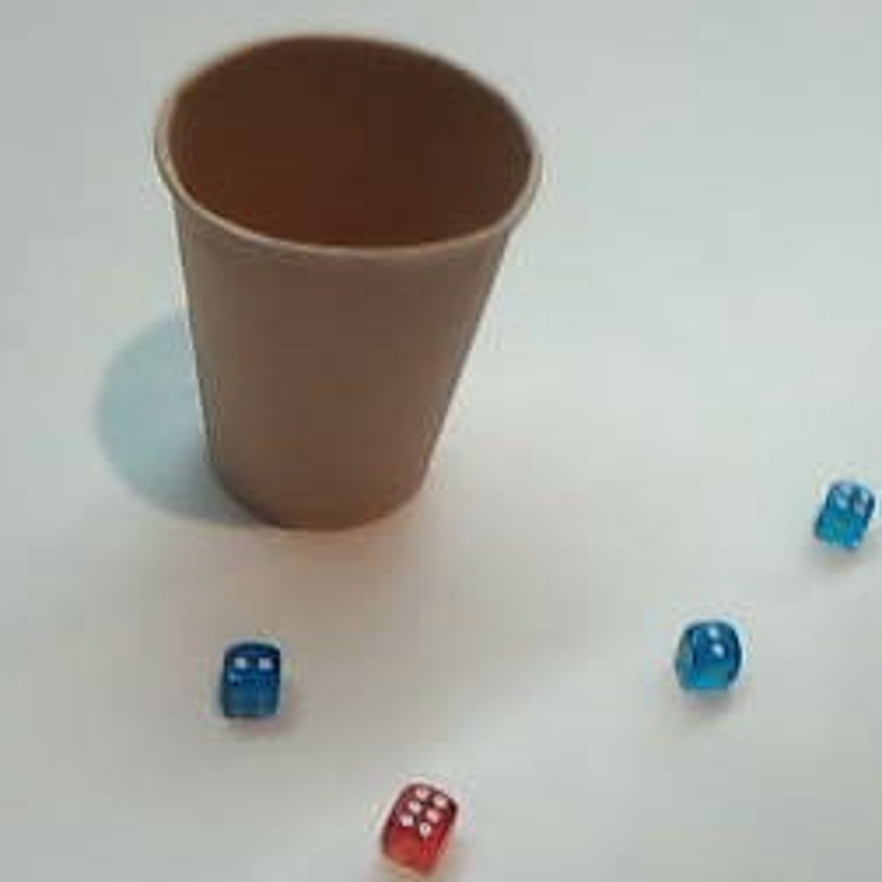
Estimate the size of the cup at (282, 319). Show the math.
Actual size ≈ 10.3 cm
Edges: (220, 478), (390, 44)
Size in pixels = √((390 - 220)² + (478 - 44)²) = 466 px
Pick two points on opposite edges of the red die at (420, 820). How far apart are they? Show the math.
Actual size ≈ 1.6 cm
Edges: (399, 865), (436, 790)
Size in pixels = √((436 - 399)² + (865 - 790)²) = 84 px
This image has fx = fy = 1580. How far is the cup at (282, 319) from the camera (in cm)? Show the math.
Depth = focal length · actual size / size in pixels = 1580 · 10.3 / 466 = 34.9 cm
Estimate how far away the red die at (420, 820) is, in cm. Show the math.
Depth = focal length · actual size / size in pixels = 1580 · 1.6 / 84 = 30.1 cm
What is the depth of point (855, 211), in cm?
48.5
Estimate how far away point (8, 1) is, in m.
0.48
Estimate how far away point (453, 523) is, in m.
0.37
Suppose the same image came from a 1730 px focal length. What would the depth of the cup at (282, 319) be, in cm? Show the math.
Depth = focal length · actual size / size in pixels = 1730 · 10.3 / 466 = 38.2 cm
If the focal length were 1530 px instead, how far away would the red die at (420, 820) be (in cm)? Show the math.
Depth = focal length · actual size / size in pixels = 1530 · 1.6 / 84 = 29.1 cm
